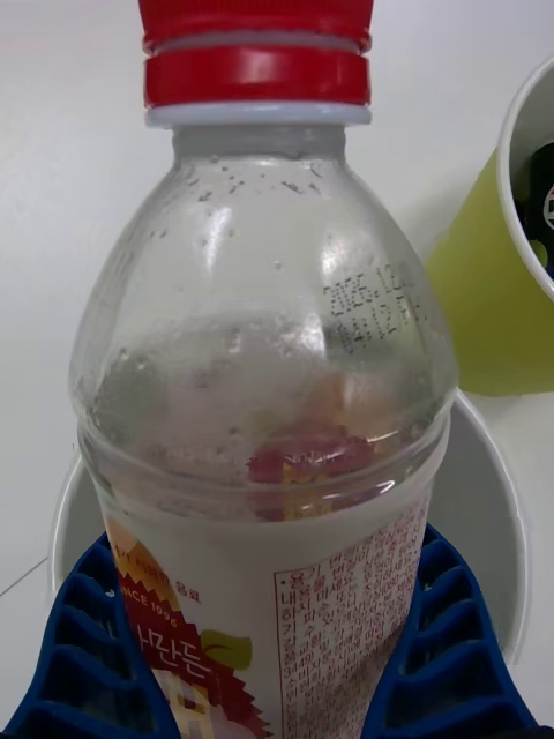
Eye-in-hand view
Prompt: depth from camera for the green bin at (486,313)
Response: 30 centimeters.

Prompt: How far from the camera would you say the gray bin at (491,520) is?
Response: 22 centimeters.

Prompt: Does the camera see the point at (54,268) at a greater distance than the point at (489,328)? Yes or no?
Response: Yes.

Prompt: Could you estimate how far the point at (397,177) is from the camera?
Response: 48 centimeters.

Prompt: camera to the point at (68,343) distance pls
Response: 44 centimeters.

